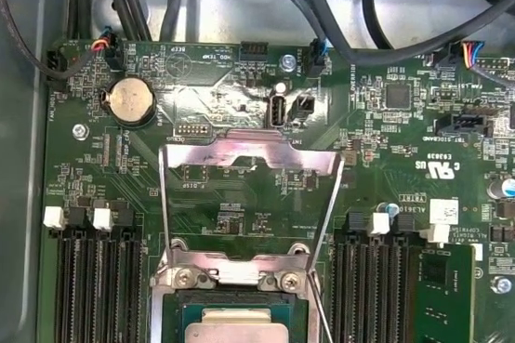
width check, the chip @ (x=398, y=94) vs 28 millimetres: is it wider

no

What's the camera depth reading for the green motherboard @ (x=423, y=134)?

170 millimetres

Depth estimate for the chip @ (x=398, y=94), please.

170 millimetres

